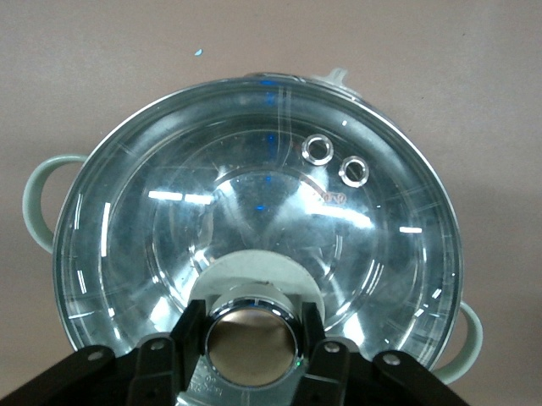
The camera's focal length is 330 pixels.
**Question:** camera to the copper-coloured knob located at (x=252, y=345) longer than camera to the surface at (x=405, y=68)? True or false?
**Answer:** False

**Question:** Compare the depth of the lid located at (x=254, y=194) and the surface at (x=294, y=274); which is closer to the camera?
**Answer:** The surface at (x=294, y=274)

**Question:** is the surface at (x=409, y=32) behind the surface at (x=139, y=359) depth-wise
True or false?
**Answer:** True

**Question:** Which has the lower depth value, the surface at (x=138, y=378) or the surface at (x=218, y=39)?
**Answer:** The surface at (x=138, y=378)

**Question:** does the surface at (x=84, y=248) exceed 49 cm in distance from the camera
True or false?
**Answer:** False

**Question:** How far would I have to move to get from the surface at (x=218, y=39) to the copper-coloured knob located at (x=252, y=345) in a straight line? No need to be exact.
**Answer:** 26 cm

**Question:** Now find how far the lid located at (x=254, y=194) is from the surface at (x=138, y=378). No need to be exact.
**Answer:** 14 cm

